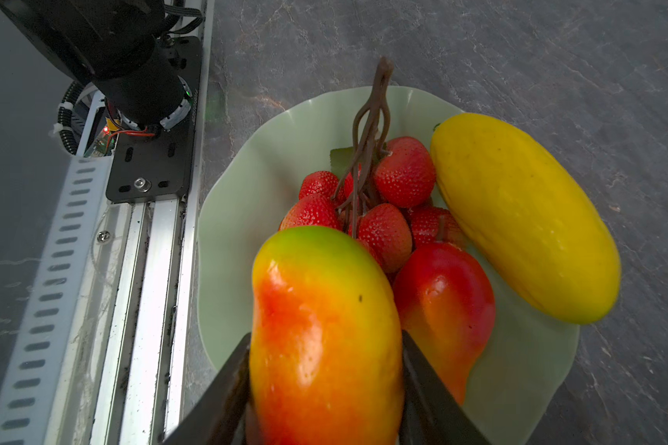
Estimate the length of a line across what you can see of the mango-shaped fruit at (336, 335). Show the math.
Real size ≈ 4.4 cm
Opposite edges: (252, 335), (401, 335)
Size in pixels = 401 - 252 = 149 px
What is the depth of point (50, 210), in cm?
23.7
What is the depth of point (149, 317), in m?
0.205
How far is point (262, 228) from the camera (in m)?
0.194
